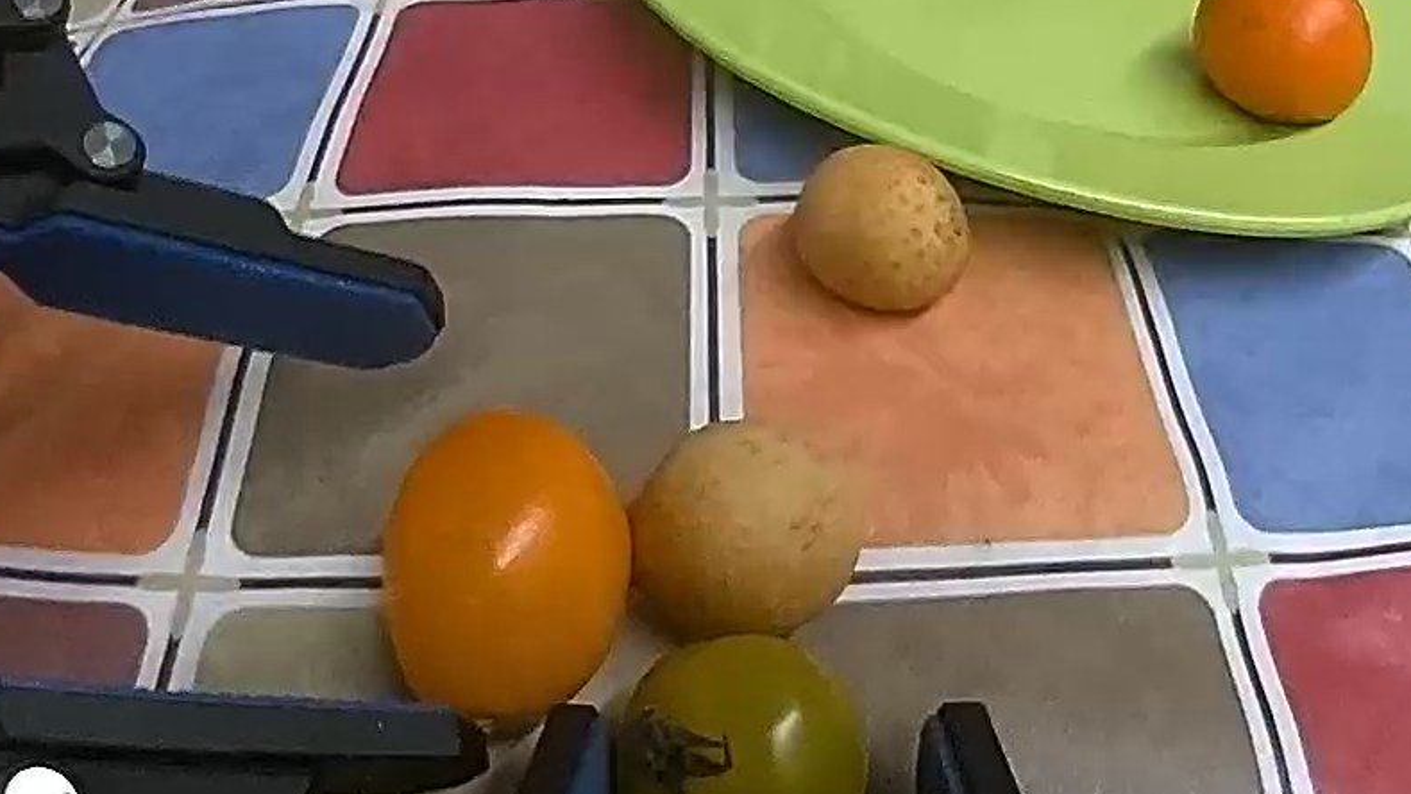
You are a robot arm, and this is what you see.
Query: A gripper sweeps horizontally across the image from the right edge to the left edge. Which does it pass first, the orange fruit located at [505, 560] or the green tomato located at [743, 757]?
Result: the green tomato
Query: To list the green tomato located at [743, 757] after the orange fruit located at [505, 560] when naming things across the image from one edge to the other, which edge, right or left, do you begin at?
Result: left
